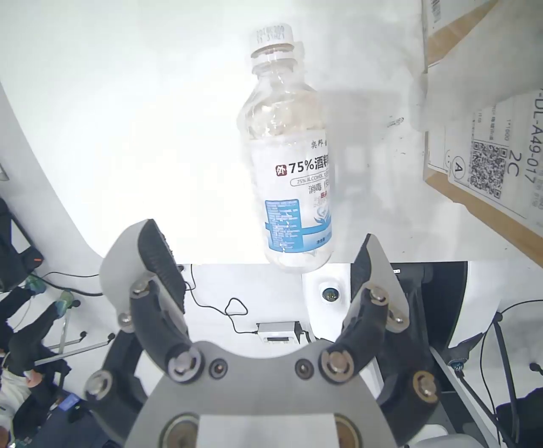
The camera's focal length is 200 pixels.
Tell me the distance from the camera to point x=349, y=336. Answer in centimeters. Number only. 7.1
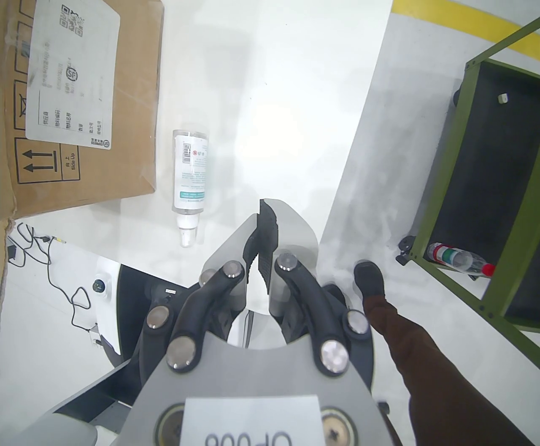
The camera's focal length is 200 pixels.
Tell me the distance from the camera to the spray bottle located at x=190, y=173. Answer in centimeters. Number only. 23.4
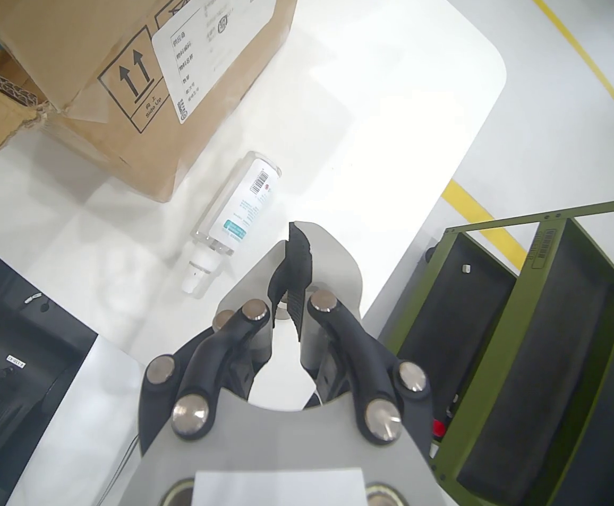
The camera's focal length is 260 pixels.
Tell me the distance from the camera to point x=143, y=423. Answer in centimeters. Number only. 5.9
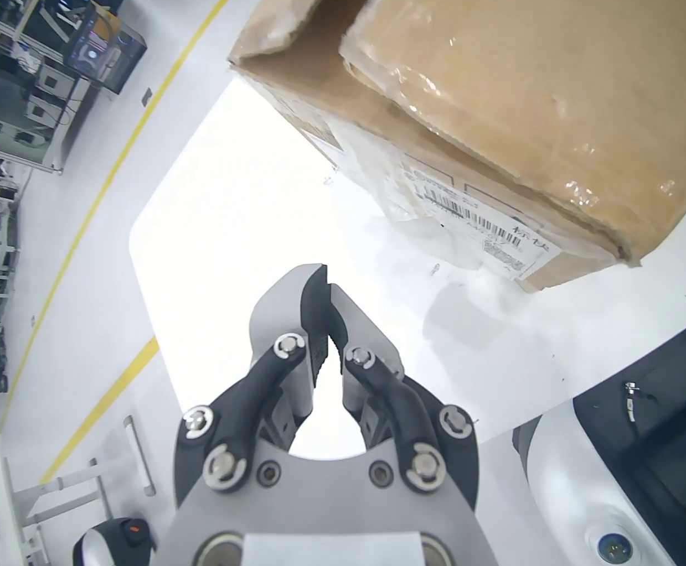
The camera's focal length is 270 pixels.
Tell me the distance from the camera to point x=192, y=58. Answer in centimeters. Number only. 156.3
